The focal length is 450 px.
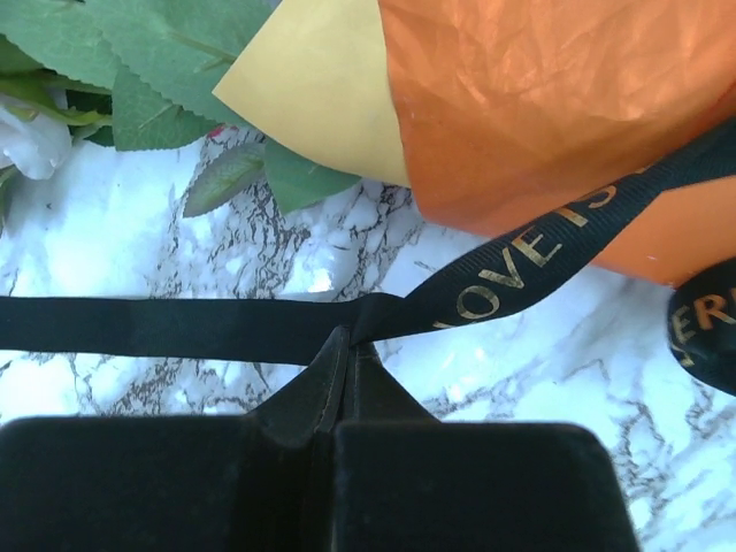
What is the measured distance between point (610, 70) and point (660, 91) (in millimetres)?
11

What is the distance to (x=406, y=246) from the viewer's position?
6.74 inches

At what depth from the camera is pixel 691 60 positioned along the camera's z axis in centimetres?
8.8

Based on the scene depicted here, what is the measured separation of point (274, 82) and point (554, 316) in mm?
133

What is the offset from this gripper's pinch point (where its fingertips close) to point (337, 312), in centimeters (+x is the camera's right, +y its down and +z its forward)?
(-0.7, -0.7, 2.9)

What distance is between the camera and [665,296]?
0.170 meters

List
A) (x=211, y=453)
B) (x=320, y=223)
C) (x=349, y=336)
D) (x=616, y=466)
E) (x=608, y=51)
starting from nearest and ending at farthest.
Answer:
(x=211, y=453) < (x=608, y=51) < (x=349, y=336) < (x=320, y=223) < (x=616, y=466)

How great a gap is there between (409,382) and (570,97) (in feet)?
0.414

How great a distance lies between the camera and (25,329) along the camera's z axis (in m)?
0.189

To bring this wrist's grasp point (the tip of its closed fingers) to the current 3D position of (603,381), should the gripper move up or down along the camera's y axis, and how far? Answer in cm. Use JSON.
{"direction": "down", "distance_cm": 2.2}

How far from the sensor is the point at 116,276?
0.182 meters

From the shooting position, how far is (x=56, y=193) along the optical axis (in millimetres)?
173

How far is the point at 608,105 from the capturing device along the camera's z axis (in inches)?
3.68

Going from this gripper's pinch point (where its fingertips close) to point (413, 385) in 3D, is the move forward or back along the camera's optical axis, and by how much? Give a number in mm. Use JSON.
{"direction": "forward", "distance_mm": 38}

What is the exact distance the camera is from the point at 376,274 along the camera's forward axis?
0.574 ft

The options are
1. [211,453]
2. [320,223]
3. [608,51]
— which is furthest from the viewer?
[320,223]

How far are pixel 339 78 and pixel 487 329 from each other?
0.375ft

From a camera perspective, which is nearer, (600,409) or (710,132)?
(710,132)

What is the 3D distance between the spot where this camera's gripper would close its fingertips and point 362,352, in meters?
0.030

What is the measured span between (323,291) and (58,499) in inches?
5.84

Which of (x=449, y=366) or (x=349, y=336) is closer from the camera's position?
(x=349, y=336)

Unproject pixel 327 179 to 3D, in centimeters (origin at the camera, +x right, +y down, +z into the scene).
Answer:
(-1.4, -3.1, 14.0)

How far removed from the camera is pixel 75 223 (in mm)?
177

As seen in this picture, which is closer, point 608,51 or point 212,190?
point 608,51

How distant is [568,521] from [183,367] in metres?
0.188

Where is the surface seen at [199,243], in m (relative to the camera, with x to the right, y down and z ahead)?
(-0.067, -0.015, 0.176)

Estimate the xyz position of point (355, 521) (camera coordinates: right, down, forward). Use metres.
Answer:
(-0.001, 0.016, 0.029)
